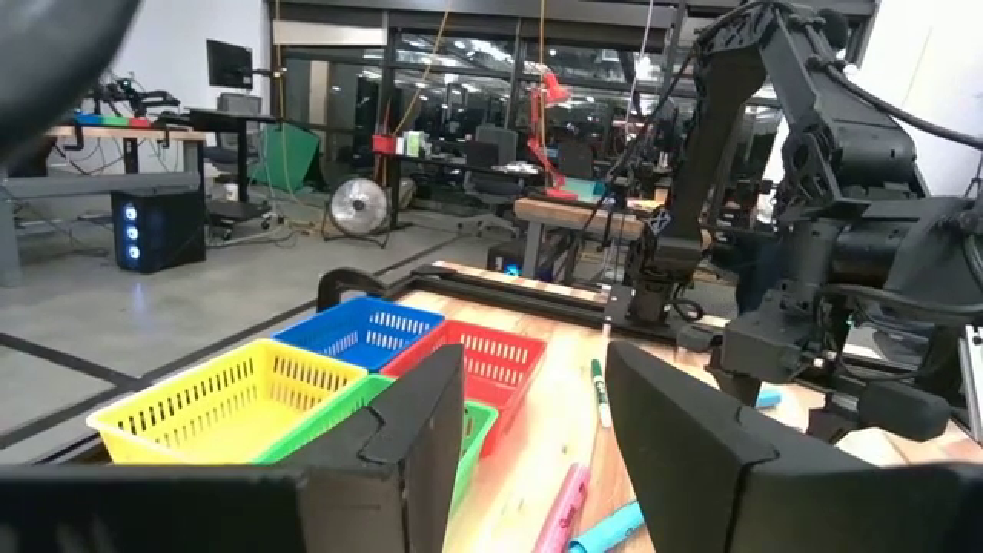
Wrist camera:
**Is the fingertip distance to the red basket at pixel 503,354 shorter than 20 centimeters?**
no

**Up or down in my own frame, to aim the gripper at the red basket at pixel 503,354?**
down

